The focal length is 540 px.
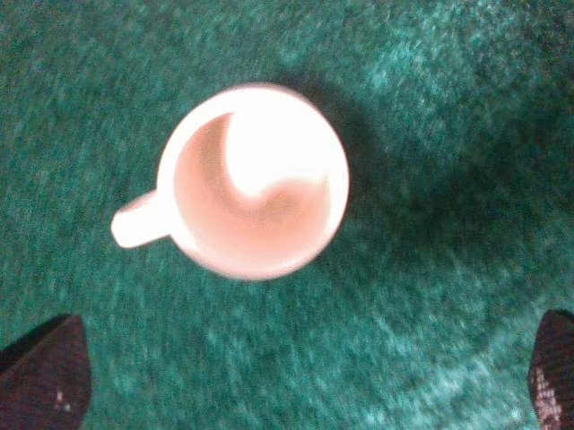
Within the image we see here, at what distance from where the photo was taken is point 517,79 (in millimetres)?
197

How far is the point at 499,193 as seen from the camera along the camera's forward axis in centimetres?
20.6

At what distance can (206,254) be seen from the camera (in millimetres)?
170

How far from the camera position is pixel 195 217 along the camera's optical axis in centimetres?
17.7

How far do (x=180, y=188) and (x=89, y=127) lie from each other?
54 millimetres

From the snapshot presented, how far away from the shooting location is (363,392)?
0.23 m

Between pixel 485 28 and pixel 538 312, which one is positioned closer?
pixel 485 28

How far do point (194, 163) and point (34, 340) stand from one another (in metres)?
0.10

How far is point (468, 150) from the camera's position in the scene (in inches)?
7.94

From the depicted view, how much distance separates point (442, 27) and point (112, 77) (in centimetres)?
11.8

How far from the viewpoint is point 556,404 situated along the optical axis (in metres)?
0.10

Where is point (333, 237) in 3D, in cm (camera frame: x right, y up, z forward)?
(1.8, -1.0, 21.0)

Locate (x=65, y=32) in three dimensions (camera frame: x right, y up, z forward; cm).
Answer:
(-7.8, 6.4, 19.5)

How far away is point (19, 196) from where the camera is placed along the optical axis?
21.0cm

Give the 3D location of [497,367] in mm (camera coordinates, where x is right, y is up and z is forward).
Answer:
(87, -64, 226)

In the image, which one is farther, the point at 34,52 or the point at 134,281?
the point at 134,281

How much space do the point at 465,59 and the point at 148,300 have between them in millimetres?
151

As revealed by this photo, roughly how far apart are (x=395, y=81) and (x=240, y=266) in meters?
0.09

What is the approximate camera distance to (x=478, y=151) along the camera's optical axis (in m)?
0.20

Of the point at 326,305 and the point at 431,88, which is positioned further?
the point at 326,305
